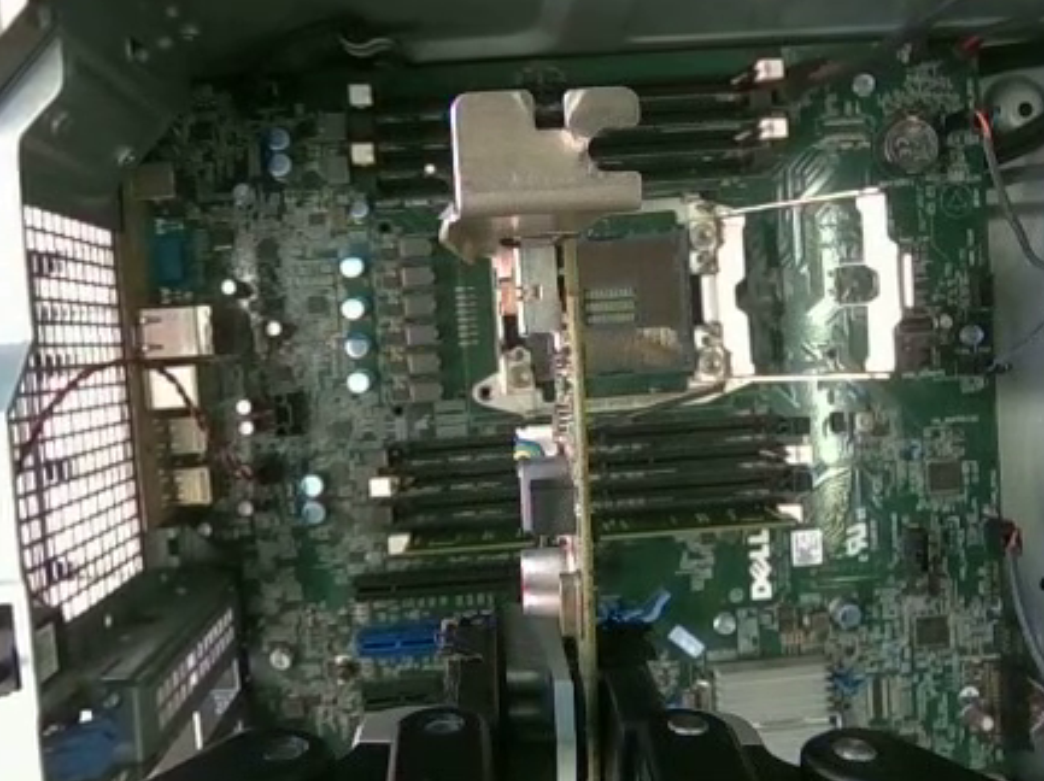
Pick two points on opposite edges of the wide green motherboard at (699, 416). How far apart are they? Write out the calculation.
Physical span ≈ 28.1 cm
Edge pixels: (229, 441), (993, 402)
Apparent span = √((993 − 229)² + (441 − 402)²) = 765 px
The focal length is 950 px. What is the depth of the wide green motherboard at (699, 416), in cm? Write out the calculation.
Distance = focal length × physical span ÷ apparent span = 950 × 28.1 ÷ 765 = 34.9 cm
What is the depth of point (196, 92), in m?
0.340
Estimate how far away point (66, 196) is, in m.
0.270
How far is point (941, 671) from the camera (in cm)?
35.5
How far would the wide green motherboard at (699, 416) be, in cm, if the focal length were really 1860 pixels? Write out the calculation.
Distance = focal length × physical span ÷ apparent span = 1860 × 28.1 ÷ 765 = 68.3 cm
